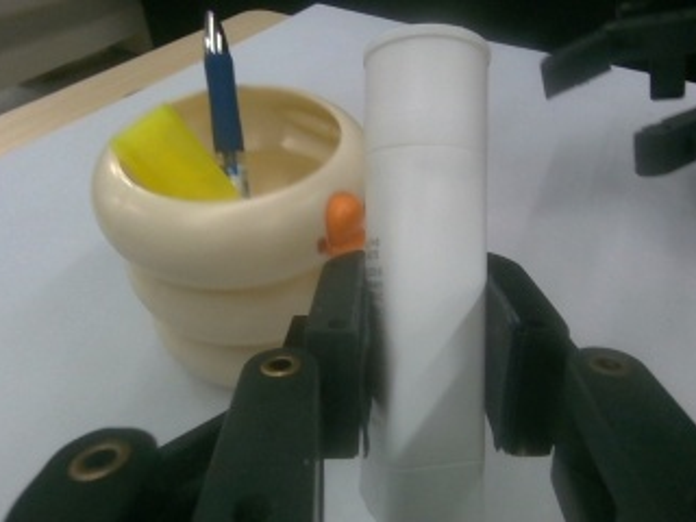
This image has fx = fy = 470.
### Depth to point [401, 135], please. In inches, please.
Approx. 3.5 inches.

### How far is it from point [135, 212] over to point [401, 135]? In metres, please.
Approx. 0.095 metres.

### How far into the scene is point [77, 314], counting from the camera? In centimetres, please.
Approx. 24.1 centimetres.

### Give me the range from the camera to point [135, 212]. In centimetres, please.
Approx. 14.7 centimetres.

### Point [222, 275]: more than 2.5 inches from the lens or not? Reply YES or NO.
YES.

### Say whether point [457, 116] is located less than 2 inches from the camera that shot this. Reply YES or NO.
NO.

